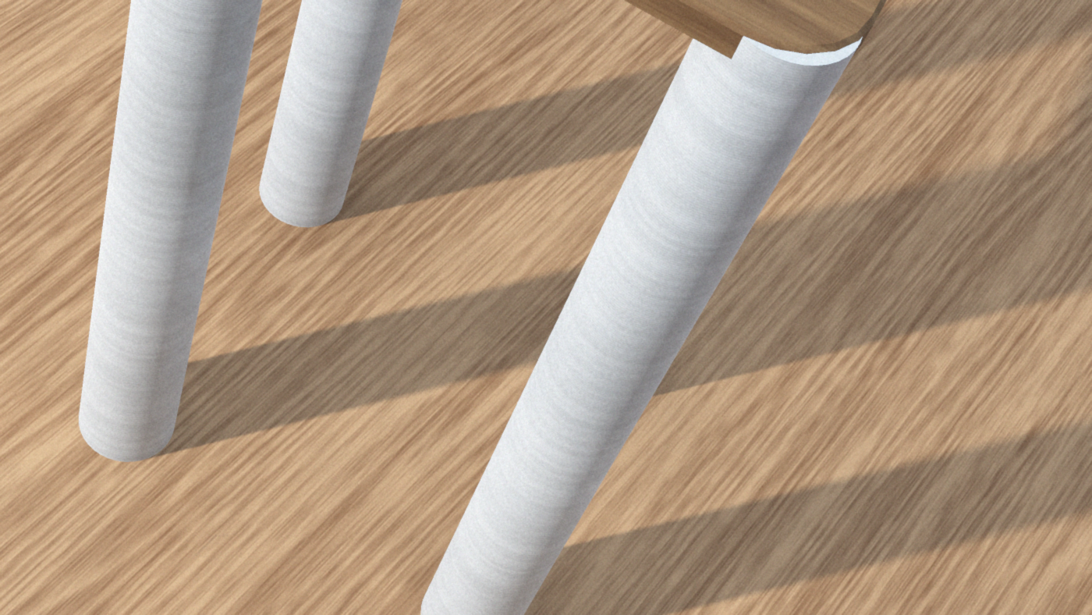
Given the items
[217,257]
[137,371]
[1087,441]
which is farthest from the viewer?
[1087,441]

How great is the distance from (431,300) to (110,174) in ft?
0.52

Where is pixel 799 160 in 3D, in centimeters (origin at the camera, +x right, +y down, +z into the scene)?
(8.5, -4.9, 65.1)

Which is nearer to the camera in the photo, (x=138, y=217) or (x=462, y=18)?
(x=138, y=217)

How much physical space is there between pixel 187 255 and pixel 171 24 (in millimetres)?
80

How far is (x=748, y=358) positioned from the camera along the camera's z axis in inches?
23.62

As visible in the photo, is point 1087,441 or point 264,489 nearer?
point 264,489

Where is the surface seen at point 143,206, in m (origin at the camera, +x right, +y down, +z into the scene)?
(-0.090, -0.022, 0.433)

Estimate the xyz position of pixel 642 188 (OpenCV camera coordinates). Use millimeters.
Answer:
(18, -22, 363)

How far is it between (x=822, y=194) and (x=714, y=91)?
1.041ft

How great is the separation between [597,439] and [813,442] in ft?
0.59

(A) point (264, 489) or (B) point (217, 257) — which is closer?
(A) point (264, 489)

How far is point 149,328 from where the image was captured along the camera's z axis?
0.47 m

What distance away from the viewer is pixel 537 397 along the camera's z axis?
42.5 cm

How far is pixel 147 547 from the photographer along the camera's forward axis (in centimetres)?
51.4

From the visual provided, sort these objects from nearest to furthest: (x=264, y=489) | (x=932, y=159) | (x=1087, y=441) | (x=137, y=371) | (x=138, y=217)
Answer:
(x=138, y=217) < (x=137, y=371) < (x=264, y=489) < (x=1087, y=441) < (x=932, y=159)

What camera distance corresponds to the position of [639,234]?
369 millimetres

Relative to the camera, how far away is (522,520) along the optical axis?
0.46m

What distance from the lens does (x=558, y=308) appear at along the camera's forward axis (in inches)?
23.30

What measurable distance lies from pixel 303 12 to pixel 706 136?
0.678ft

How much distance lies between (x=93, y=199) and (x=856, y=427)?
0.24 m

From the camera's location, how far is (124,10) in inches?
24.09

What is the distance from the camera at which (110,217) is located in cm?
44.7
